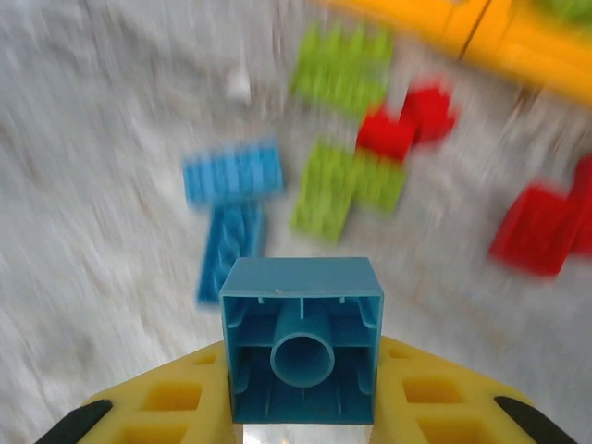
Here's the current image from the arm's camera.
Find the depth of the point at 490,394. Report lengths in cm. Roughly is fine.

6

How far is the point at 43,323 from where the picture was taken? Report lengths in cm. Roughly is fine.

24

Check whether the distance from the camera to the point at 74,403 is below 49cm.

yes

